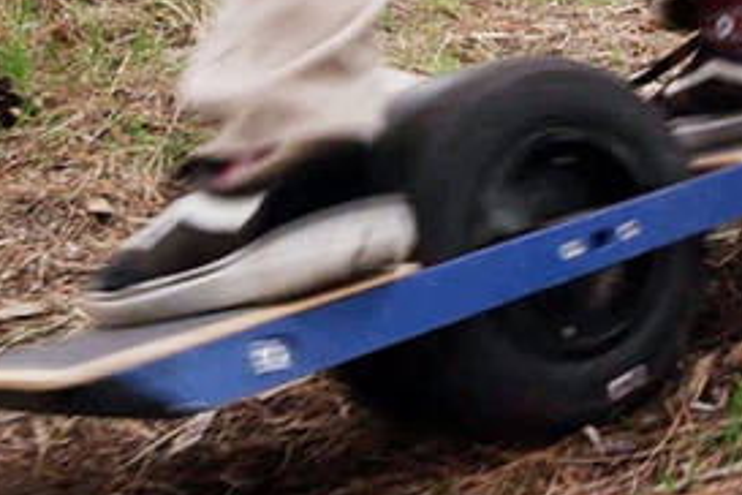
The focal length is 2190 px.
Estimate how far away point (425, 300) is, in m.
1.614
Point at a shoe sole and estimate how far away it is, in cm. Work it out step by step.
Position in the image: (273, 265)
Edge pixels: (96, 319), (414, 224)
Size in pixels = √((414 - 96)² + (319 - 224)²) = 332 px
Physical size ≈ 24.0 cm
Distance = focal length · physical size / size in pixels = 2190 · 24.0 / 332 = 158.3 cm
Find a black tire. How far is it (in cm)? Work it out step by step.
Position in the image: (520, 189)
Edge pixels: (531, 439), (536, 61)
Size in pixels = √((536 - 531)² + (439 - 61)²) = 378 px
Physical size ≈ 29.4 cm
Distance = focal length · physical size / size in pixels = 2190 · 29.4 / 378 = 170.3 cm
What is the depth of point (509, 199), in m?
1.702
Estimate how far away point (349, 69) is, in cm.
160.8
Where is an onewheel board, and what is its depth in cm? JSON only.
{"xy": [409, 289], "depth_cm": 160.6}
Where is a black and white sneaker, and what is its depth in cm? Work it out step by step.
Position in the image: (254, 235)
Edge pixels: (85, 292), (403, 197)
Size in pixels = √((403 - 85)² + (292 - 197)²) = 332 px
Physical size ≈ 24.0 cm
Distance = focal length · physical size / size in pixels = 2190 · 24.0 / 332 = 158.3 cm
